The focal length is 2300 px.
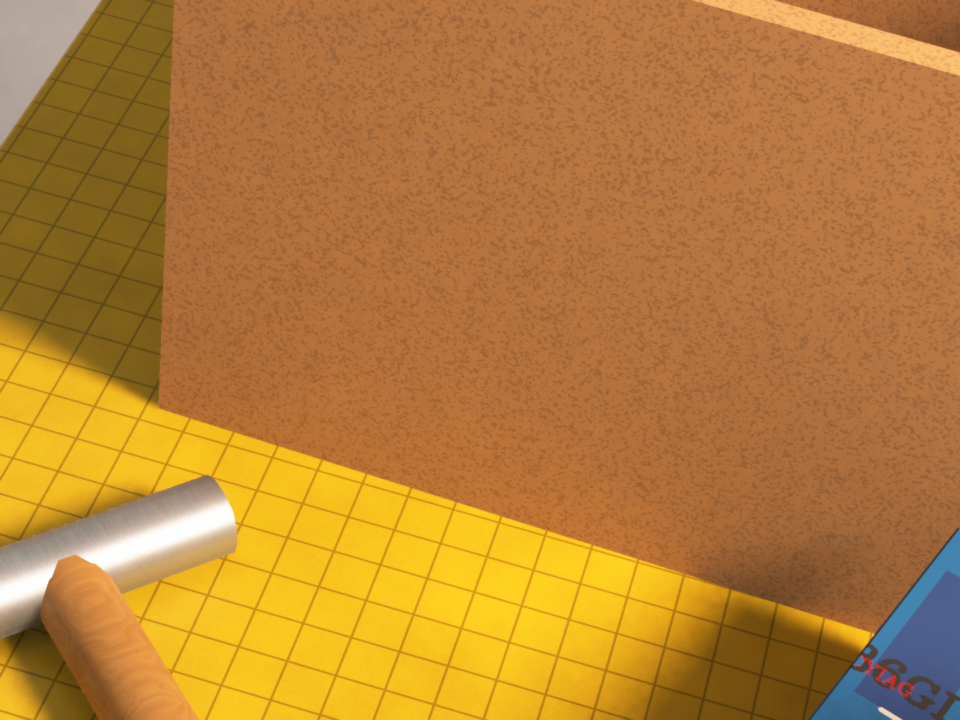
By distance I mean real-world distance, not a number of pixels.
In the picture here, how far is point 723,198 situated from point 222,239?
0.166 meters

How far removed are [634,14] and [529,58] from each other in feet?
0.117

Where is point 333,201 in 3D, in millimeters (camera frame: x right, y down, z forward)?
(-45, -48, 699)

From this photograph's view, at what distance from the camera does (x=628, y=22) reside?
0.624m

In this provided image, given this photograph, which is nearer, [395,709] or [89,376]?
[395,709]

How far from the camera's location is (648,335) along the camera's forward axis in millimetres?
697

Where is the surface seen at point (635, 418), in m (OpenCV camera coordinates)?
(0.049, 0.018, 0.721)

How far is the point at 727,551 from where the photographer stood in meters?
0.748

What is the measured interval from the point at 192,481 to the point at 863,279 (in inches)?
8.78

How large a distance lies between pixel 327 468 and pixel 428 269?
10.1cm

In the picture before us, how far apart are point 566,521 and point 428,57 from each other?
0.183 m

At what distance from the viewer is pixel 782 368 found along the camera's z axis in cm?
69.0

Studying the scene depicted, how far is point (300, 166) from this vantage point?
69.4 cm

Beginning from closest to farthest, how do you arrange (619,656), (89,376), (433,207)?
1. (433,207)
2. (619,656)
3. (89,376)

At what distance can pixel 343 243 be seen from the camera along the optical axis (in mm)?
709

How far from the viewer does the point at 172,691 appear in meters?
0.673

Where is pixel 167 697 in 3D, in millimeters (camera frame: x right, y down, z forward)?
(-91, 99, 670)

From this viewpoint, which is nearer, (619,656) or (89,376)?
(619,656)

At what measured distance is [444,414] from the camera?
0.746 m

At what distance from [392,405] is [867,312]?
0.547ft

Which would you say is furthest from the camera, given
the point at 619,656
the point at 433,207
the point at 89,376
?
the point at 89,376

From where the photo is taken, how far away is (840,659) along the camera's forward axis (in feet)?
2.441
